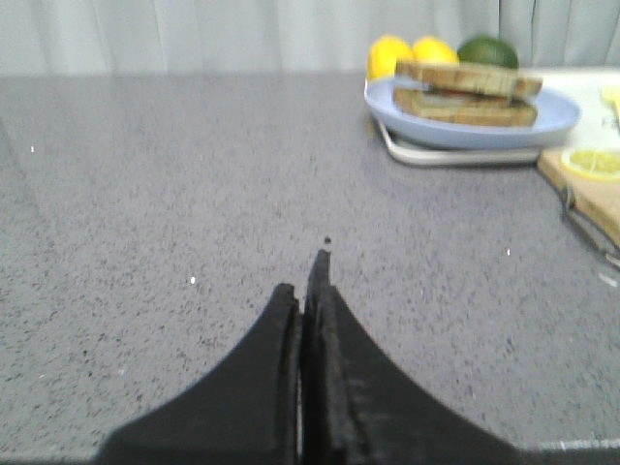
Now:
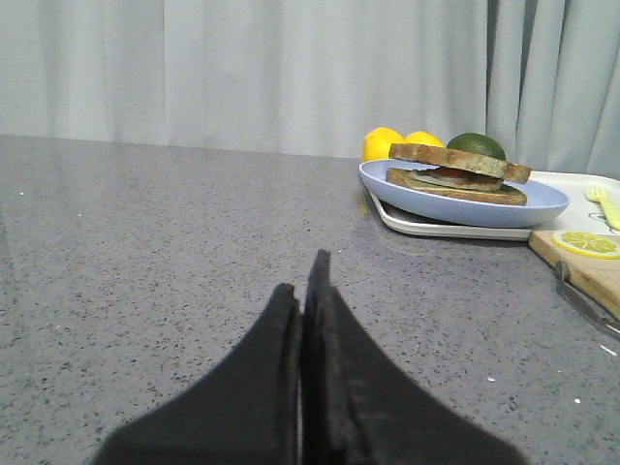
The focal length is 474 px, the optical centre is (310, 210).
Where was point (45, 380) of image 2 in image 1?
[85, 352]
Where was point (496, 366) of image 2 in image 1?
[496, 308]
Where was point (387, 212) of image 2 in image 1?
[394, 141]
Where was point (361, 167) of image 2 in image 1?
[367, 92]
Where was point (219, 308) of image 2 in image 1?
[235, 266]
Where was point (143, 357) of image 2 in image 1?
[171, 323]
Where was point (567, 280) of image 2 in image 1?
[571, 207]
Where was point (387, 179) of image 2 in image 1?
[393, 103]
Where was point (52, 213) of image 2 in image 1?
[65, 170]
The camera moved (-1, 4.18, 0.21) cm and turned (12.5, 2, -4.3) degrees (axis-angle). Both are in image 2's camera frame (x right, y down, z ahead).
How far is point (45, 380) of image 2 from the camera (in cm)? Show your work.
Match in image 1: (85, 352)
Lens distortion: small
Corrected for the turn = (85, 352) rotated by (-12.5, -2, 4.3) degrees = (27, 458)
Parallax in y = 458 - 380 = 78 px
Pixels from centre = 458 - 210 = 248 px
Depth = (focal length · move down - pixels from centre · move ahead) / parallax = (474 · 4.18 - 248 · 0.21) / 78 = (1981.32 - 52.08) / 78 = 1929.24 / 78 = 24.7 cm
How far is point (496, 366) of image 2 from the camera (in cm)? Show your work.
Match in image 1: (496, 308)
Lens distortion: small
Corrected for the turn = (496, 308) rotated by (-12.5, -2, 4.3) degrees = (478, 435)
Parallax in y = 435 - 366 = 69 px
Pixels from centre = 435 - 210 = 225 px
Depth = (focal length · move down - pixels from centre · move ahead) / parallax = (474 · 4.18 - 225 · 0.21) / 69 = (1981.32 - 47.25) / 69 = 1934.07 / 69 = 28.0 cm
